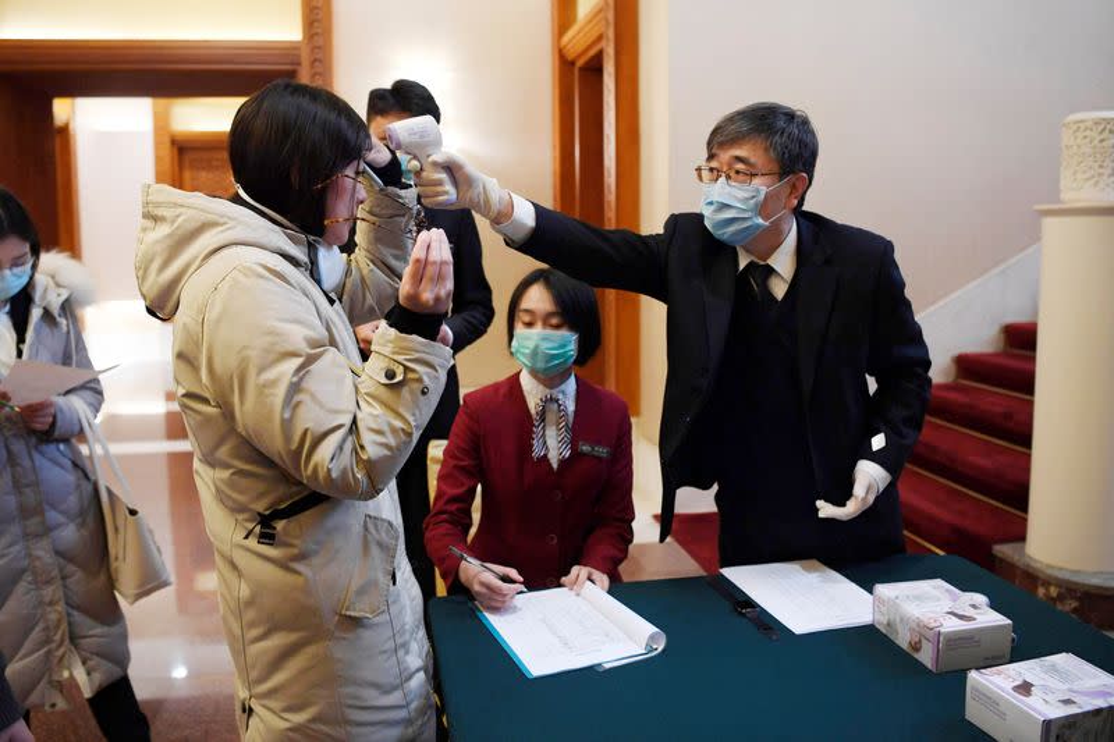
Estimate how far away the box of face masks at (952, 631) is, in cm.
141.8
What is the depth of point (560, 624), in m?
1.516
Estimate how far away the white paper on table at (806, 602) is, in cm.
166.4
